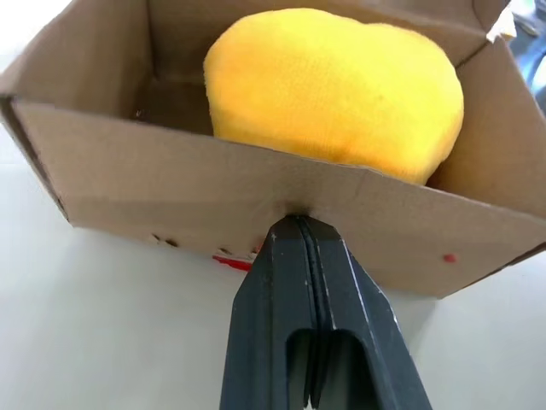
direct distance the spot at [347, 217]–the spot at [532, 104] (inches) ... 3.8
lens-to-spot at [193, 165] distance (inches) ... 3.3
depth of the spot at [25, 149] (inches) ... 3.4
